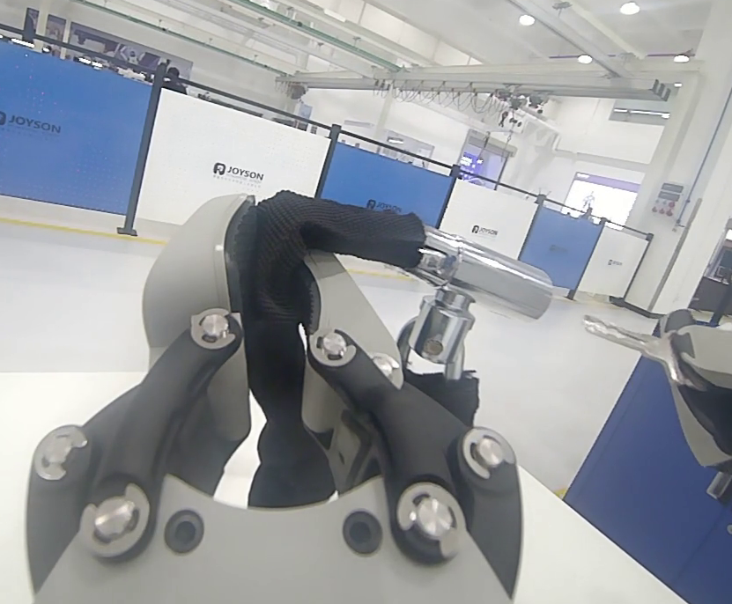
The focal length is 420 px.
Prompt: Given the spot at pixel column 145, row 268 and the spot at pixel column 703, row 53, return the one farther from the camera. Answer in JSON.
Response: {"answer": "spot at pixel column 703, row 53"}

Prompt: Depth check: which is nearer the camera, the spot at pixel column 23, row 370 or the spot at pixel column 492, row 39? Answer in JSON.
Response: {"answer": "spot at pixel column 23, row 370"}

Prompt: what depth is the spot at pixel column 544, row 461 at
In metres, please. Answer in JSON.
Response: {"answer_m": 2.18}

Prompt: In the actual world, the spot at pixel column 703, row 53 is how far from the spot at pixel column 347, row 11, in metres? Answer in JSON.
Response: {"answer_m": 4.23}

